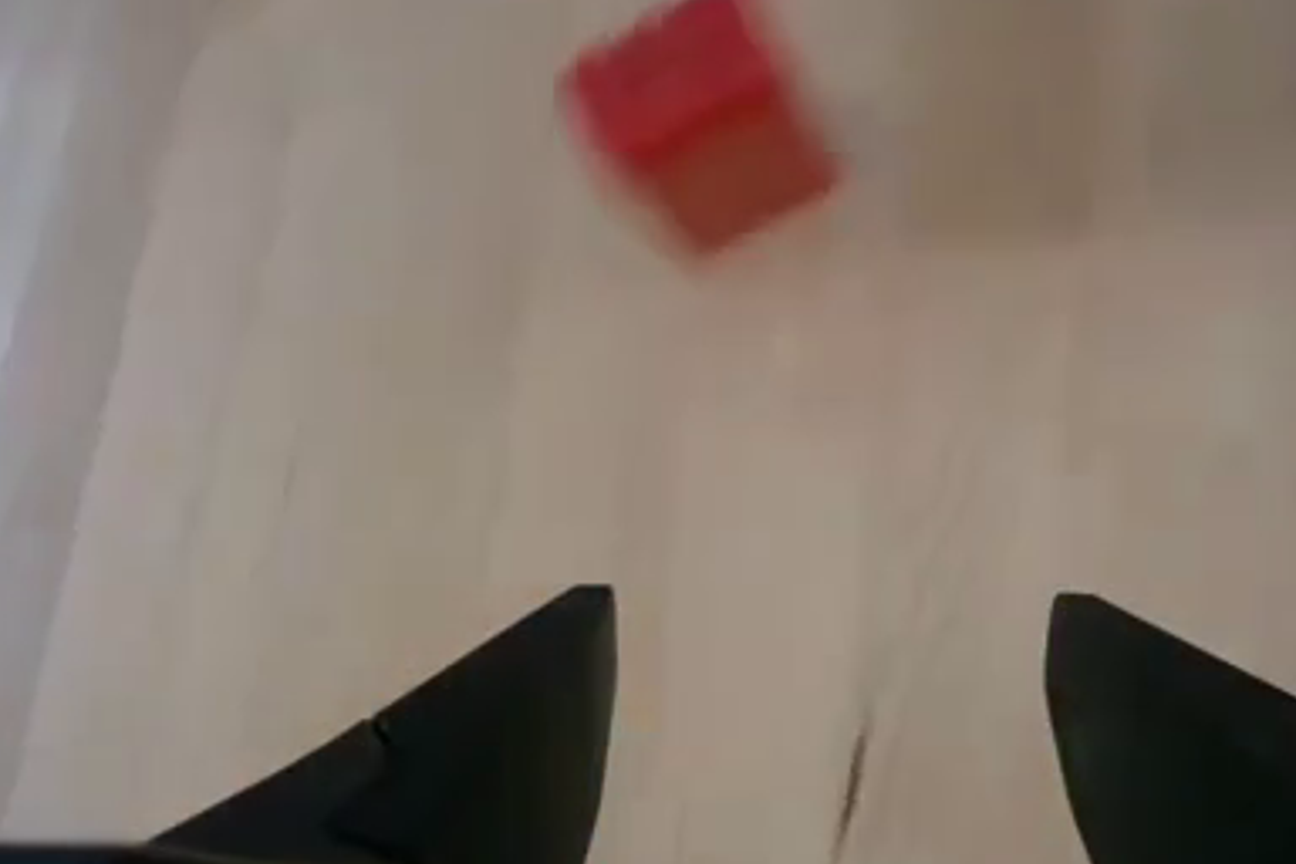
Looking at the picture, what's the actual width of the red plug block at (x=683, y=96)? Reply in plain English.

Probably around 38 millimeters.

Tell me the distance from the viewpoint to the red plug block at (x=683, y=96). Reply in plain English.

Around 225 millimeters.

